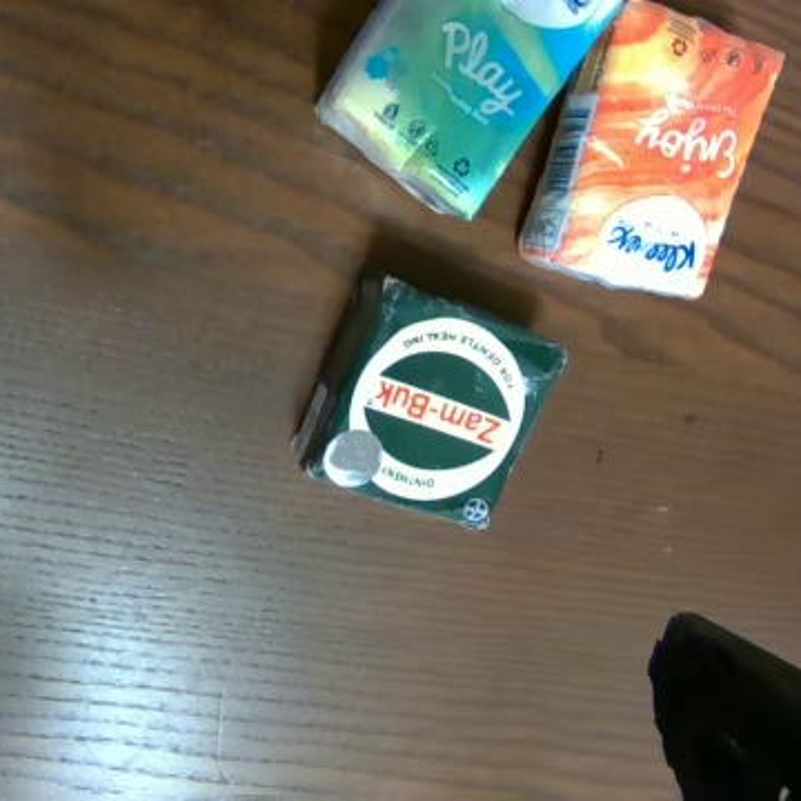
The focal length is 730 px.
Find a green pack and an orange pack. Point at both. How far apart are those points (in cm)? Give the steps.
Green pack: pixel (439, 377), depth ≈ 20.6 cm
Orange pack: pixel (666, 101), depth ≈ 20.0 cm
Gap across the image ≈ 9.9 cm
Depth gap = 20.6 - 20.0 = 0.6 cm
Total distance = √(gap across the image² + depth gap²) = √(9.9² + 0.6²) = 9.9 cm
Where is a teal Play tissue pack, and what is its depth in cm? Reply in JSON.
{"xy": [459, 65], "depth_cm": 18.1}
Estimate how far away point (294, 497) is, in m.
0.235
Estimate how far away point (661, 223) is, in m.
0.207
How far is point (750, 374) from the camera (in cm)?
26.6
